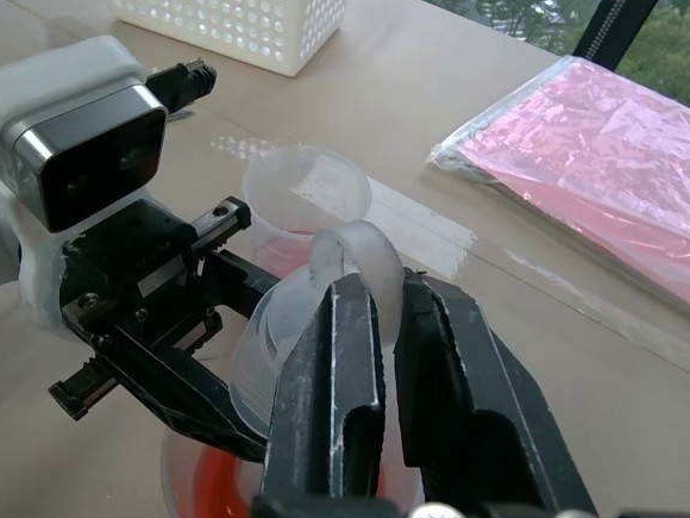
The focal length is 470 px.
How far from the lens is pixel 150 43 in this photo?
1.553 feet

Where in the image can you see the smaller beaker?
(308,188)

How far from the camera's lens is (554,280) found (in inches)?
13.59

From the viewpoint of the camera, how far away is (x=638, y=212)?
1.202ft

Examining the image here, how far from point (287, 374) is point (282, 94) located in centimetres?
42.0

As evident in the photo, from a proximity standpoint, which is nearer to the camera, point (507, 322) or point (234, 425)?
point (234, 425)

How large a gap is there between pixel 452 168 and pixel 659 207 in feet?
0.53

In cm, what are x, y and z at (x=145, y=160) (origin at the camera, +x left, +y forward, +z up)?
(6.7, 15.5, 3.3)

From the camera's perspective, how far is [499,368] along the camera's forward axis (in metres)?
0.07

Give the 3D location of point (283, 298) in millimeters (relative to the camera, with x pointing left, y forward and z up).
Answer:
(16, 125, -11)

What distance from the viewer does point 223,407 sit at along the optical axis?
5.40 inches

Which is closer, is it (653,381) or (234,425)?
(234,425)

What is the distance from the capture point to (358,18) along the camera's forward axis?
0.57 metres

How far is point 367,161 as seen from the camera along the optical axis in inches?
15.88

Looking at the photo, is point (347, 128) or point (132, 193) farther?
point (347, 128)

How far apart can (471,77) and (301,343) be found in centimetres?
50.1

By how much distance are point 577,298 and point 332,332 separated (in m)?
0.31

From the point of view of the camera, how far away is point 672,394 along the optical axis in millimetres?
296
